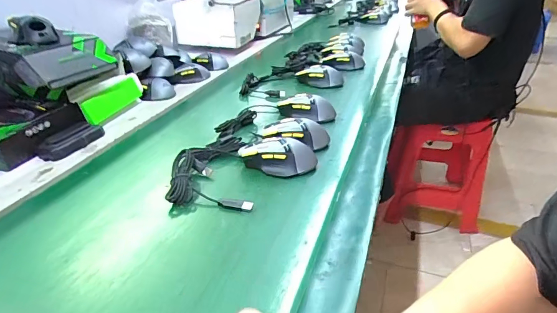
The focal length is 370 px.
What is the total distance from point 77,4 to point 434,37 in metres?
1.43

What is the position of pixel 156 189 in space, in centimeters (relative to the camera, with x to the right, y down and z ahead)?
(-17.4, 4.7, 52.4)

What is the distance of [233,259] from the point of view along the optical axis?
1.355ft

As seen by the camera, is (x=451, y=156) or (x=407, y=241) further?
(x=451, y=156)

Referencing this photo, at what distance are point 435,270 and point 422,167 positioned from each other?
588 mm

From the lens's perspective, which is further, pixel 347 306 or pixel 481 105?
pixel 481 105

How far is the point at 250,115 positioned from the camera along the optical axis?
70.1 centimetres

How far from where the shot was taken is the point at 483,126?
4.170 feet

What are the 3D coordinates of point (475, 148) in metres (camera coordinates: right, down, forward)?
(0.711, -0.030, 1.338)

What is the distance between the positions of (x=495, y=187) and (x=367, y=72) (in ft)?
4.61

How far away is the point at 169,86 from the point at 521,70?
114.9cm

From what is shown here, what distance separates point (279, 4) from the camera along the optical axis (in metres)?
1.26

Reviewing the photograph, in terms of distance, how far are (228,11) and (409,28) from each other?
645mm

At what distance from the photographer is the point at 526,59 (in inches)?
48.60

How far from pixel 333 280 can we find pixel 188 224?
0.639ft

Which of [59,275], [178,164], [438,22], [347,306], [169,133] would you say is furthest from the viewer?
[438,22]

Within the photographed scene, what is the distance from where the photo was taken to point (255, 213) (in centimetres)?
47.4

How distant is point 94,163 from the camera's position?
0.58m

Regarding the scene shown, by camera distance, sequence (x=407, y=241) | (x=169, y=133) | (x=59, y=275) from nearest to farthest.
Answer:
(x=59, y=275)
(x=169, y=133)
(x=407, y=241)

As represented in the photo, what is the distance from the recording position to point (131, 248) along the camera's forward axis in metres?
0.43

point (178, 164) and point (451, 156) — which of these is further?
point (451, 156)

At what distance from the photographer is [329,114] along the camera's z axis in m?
0.71

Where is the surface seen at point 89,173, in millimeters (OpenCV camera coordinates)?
(-282, 26, 552)
